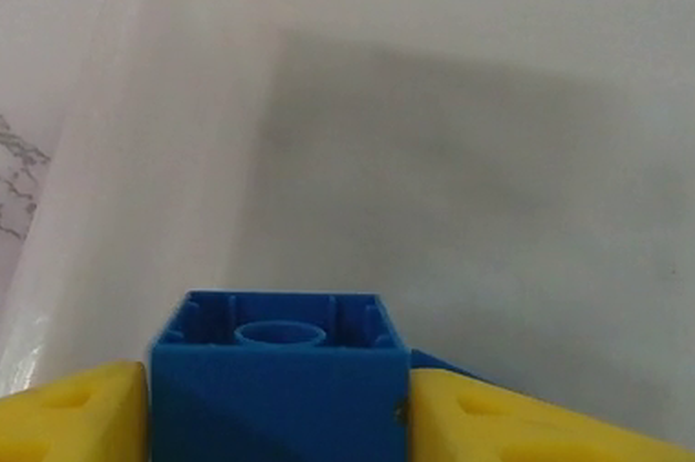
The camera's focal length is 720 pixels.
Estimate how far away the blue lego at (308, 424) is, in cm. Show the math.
Actual span ≈ 2.9 cm
Edges: (152, 424), (405, 424)
Span in the image = 405 - 152 = 253 px
Depth = focal length × actual span / span in the image = 720 × 2.9 / 253 = 8.3 cm
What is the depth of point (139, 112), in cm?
10.8
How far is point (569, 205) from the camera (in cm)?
16.3
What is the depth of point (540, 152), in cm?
16.8
